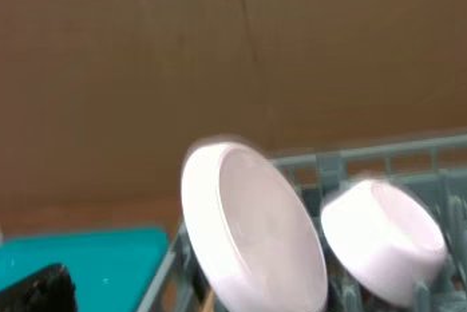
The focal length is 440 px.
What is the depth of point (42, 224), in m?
0.726
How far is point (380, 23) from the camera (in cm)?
57.4
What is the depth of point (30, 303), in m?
0.078
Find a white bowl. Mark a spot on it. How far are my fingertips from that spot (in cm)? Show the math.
Where the fingertips would meet: at (278, 289), depth ≈ 9.5 cm
White bowl: at (383, 232), depth ≈ 35.5 cm
Ahead = object depth − fingertip depth = 35.5 − 9.5 = 26.0 cm
Right of the fingertips ≈ 8.5 cm
Down from the fingertips ≈ 4.9 cm
Total distance = √(ahead² + right² + down²) = √(26.0² + 8.5² + 4.9²) = 27.8 cm
